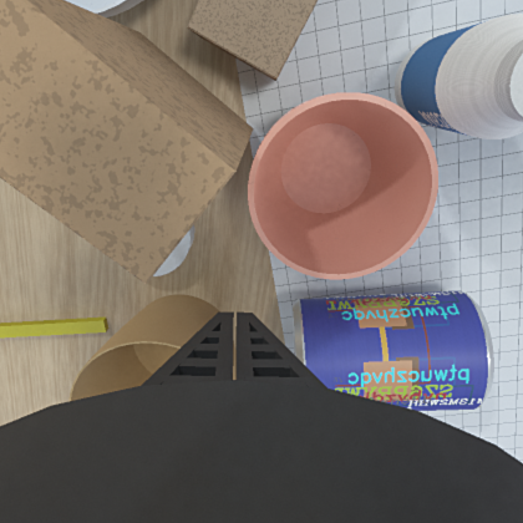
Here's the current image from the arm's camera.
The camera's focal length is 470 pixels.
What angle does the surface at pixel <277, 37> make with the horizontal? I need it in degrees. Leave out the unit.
0
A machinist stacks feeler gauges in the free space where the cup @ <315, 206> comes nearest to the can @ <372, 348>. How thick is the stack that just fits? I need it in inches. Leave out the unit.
1.3
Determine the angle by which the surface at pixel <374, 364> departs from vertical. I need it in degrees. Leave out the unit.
69
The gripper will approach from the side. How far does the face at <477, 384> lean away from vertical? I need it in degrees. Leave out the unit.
89
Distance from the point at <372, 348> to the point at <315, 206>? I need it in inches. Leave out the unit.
3.8
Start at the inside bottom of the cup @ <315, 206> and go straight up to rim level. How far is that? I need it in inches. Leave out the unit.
2.8
